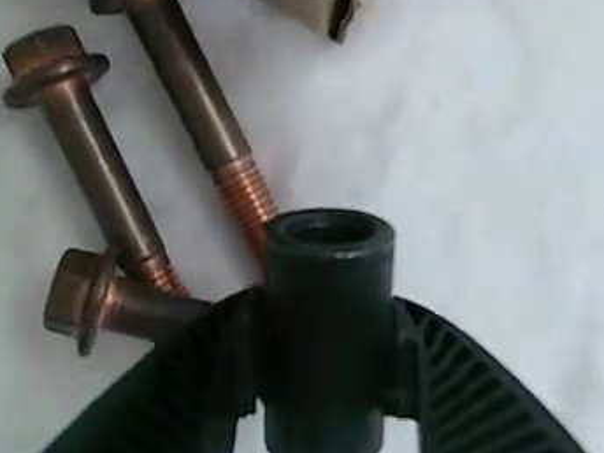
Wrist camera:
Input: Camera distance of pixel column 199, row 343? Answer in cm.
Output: 11.6 cm
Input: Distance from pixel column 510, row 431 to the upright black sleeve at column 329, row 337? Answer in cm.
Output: 2.9 cm
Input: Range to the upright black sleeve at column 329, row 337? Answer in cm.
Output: 11.3 cm
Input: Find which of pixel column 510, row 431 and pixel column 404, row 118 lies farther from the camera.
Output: pixel column 404, row 118
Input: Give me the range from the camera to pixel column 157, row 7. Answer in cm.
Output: 15.0 cm
